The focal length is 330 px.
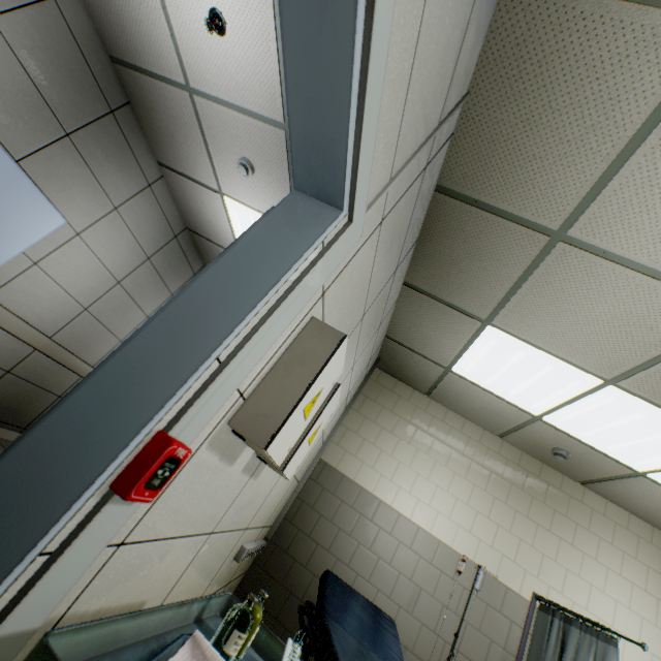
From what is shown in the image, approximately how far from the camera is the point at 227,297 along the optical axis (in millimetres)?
901

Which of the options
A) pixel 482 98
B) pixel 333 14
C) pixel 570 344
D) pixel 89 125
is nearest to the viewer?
pixel 333 14

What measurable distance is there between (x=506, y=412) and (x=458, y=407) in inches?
24.9

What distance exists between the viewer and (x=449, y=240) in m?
2.42

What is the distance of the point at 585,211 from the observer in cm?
180

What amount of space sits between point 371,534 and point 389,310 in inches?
98.7

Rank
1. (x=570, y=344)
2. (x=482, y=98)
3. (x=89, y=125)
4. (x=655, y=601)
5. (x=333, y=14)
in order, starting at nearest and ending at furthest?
1. (x=333, y=14)
2. (x=482, y=98)
3. (x=570, y=344)
4. (x=89, y=125)
5. (x=655, y=601)

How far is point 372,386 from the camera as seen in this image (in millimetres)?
4535

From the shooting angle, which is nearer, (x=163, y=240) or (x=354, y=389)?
(x=354, y=389)

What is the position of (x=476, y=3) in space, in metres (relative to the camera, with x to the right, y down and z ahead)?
(0.53, -1.19, 1.20)

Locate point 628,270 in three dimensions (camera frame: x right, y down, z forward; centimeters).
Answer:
(172, -35, 190)

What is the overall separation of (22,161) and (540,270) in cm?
421

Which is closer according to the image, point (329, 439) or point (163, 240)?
point (329, 439)

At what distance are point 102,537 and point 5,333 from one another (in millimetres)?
3844

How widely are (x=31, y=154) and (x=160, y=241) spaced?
1647 mm

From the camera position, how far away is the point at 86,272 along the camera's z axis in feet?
12.4

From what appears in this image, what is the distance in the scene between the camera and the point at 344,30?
0.70m

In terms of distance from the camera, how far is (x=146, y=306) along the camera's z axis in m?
4.77

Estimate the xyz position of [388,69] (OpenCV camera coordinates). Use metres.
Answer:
(0.15, -0.69, 0.88)

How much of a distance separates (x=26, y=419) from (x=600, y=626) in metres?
6.16

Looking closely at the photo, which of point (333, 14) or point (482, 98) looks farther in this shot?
point (482, 98)

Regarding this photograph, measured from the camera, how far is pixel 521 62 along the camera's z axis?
59.2 inches

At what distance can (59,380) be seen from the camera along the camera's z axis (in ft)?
13.6
